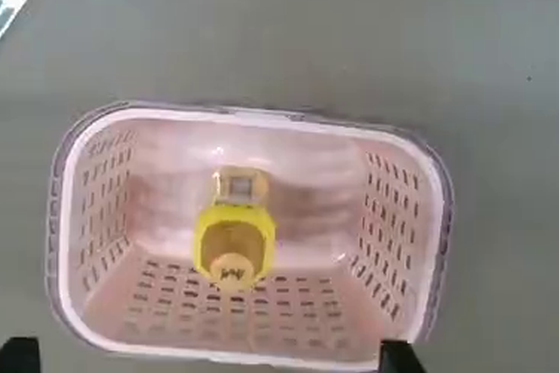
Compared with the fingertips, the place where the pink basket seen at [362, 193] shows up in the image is higher.
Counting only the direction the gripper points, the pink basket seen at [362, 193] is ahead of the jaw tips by 43 cm.
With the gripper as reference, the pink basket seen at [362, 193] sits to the right.
